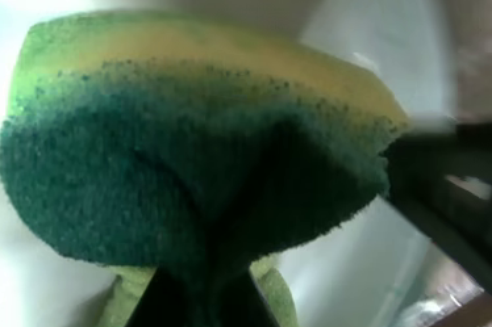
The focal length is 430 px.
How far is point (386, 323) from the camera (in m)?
0.194
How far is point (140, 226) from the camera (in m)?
0.100
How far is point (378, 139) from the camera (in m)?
0.117
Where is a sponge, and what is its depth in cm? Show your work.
Pixel: (197, 134)
Edge pixels: (95, 261), (265, 34)
Size in pixels = sqrt((265 - 95)**2 + (261 - 34)**2) = 284 px
True size ~ 7.1 cm
Distance = focal length * true size / size in pixels = 430 * 7.1 / 284 = 10.8 cm
